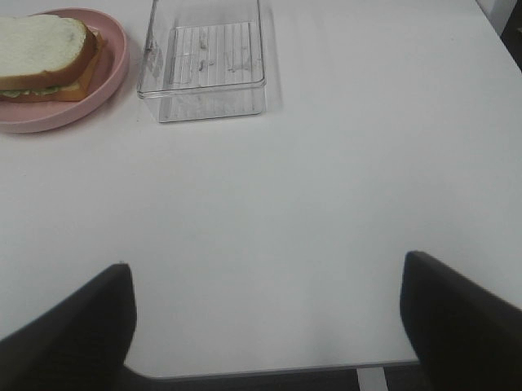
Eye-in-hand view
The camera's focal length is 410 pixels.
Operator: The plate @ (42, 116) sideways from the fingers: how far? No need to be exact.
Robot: Left by 239 millimeters.
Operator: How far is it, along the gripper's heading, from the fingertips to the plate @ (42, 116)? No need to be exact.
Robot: About 365 millimeters.
